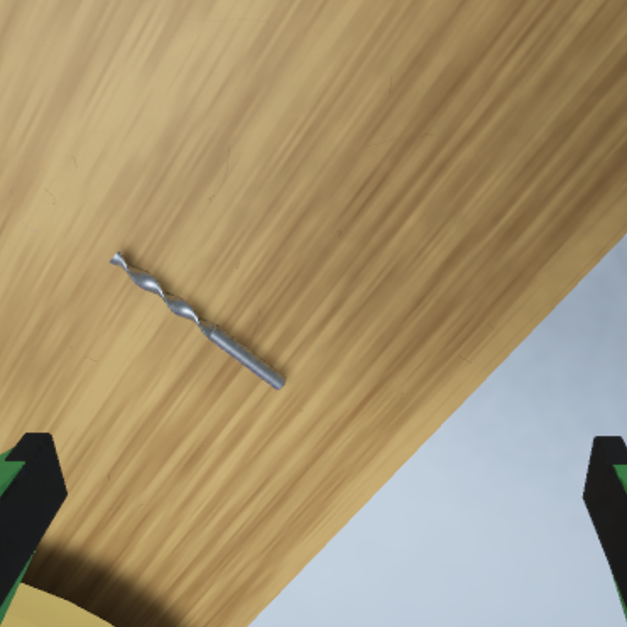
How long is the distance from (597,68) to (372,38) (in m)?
0.063

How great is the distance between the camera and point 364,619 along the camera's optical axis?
0.289 m

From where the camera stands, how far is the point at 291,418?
242 mm

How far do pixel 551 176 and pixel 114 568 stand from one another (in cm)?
22.7

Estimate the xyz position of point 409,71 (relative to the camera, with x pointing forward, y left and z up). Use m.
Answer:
(0.187, -0.027, 0.067)

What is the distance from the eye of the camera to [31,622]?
0.291 m

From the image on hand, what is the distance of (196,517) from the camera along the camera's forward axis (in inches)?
10.47

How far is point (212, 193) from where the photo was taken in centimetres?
20.6

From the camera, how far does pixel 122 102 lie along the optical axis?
196mm

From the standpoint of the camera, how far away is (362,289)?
0.218 meters

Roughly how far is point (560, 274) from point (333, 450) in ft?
0.336

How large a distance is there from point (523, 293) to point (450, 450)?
0.221 feet

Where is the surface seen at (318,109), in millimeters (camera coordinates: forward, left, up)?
(193, -2, 58)

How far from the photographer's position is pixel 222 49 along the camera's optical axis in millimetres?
188

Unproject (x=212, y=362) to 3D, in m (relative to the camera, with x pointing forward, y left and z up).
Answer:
(0.233, 0.034, -0.017)

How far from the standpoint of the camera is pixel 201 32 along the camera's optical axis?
18.6cm
